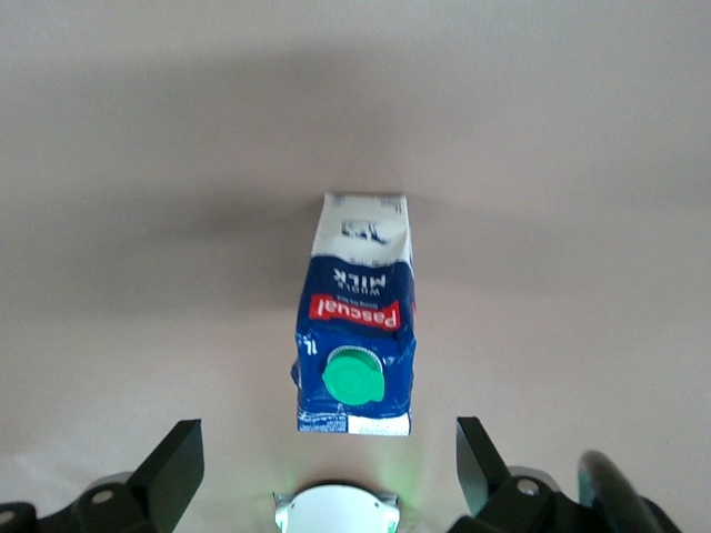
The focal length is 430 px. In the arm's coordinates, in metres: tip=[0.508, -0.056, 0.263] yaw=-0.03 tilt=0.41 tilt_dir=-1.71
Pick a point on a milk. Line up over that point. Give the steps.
Milk: pixel (356, 332)
Spot straight below the gripper: (356, 188)
Offset right in the picture ≈ 0.007 m
Offset up in the picture ≈ -0.024 m
Picture right, in the arm's axes = (cos(yaw), sin(yaw)) = (cos(-0.03), sin(-0.03)) = (1.000, -0.030)
Picture up, in the arm's axes = (-sin(yaw), cos(yaw)) = (0.030, 1.000)
Move = offset right × picture right + offset up × picture up = 0.007 × (1.000, -0.030) + (-0.024) × (0.030, 1.000) = (0.006, -0.024) m
Goal = tip + move = (0.508, -0.056) + (0.006, -0.024) = (0.514, -0.080) m
Distance to move = √(0.006² + (-0.024)²) = 0.025 m
Lined up before moving (within 0.02 m)? 0.025 ≥ 0.02, so no
